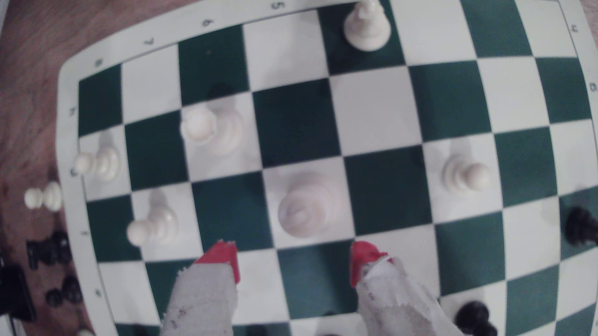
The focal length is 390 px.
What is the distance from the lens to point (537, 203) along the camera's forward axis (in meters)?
0.165

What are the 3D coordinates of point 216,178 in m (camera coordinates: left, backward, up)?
(0.046, -0.179, -0.001)

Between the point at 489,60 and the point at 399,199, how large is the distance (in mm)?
86

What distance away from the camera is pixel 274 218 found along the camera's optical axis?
0.580ft

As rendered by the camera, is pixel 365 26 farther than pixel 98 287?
No

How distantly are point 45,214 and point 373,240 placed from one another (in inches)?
8.15

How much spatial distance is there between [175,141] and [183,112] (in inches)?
0.58

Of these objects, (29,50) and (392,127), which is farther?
(29,50)

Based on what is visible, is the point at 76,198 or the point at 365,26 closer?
the point at 365,26

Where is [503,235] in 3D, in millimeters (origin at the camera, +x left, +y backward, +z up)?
(-94, -167, -29)

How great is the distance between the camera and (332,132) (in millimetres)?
175

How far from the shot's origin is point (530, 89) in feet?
0.541

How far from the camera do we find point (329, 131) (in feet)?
0.573

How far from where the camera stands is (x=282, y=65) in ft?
0.579

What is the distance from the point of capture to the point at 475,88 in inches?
6.62

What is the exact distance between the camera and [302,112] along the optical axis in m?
0.176

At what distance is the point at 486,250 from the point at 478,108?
0.069m

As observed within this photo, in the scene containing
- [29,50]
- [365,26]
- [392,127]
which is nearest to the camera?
[365,26]

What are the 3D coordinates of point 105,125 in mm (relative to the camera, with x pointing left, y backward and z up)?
(118, -185, 28)

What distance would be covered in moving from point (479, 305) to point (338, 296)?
7.1cm

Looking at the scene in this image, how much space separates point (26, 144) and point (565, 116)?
34.2cm

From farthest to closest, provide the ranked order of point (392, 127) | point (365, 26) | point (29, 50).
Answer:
1. point (29, 50)
2. point (392, 127)
3. point (365, 26)

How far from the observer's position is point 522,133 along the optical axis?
16.6 cm
